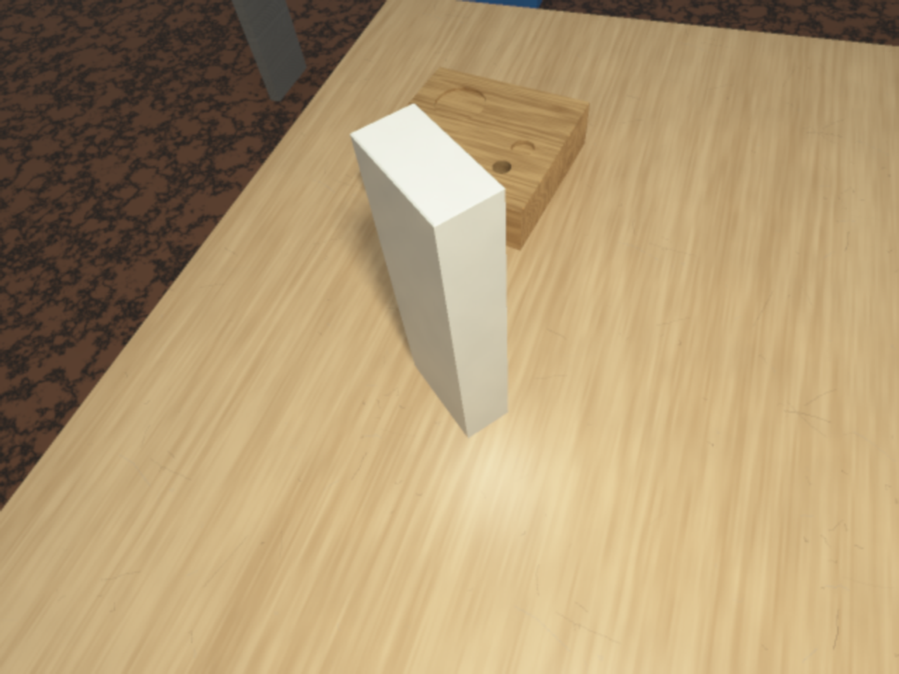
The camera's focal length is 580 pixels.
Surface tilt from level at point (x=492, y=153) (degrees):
1
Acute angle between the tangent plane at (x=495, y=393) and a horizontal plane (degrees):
90
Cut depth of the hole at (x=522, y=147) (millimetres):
5
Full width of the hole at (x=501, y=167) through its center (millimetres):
16
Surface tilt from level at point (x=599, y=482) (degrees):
0
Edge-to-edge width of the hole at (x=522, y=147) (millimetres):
20
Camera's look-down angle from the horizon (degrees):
57
